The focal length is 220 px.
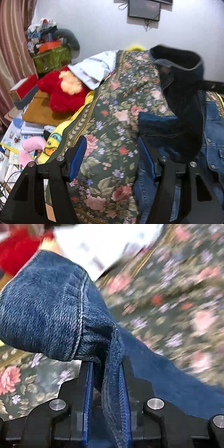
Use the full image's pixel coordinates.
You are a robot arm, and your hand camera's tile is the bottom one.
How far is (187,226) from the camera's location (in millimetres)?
504

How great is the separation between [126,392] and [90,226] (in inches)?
23.54

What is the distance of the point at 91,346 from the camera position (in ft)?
0.377

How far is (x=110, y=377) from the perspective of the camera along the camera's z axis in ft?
0.351

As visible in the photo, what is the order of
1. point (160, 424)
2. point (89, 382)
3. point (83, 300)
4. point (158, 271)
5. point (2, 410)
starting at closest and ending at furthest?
point (160, 424), point (89, 382), point (83, 300), point (2, 410), point (158, 271)

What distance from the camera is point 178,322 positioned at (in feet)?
1.241

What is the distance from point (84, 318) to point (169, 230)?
525mm

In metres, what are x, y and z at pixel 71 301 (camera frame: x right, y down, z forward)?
(-0.022, -0.019, 0.118)

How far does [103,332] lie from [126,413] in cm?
5.0

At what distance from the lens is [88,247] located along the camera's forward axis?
0.543 metres

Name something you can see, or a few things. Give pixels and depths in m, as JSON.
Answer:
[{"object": "sleeve", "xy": [49, 314], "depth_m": 0.113}]

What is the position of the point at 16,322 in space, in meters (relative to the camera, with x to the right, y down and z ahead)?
(-0.053, -0.006, 0.112)

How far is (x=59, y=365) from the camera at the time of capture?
13.18 inches

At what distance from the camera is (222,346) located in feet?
1.060

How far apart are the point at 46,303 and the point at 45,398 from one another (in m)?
0.230

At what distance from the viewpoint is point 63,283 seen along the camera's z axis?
12.4cm

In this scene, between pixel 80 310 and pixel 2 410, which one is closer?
pixel 80 310

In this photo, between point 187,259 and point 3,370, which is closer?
point 3,370
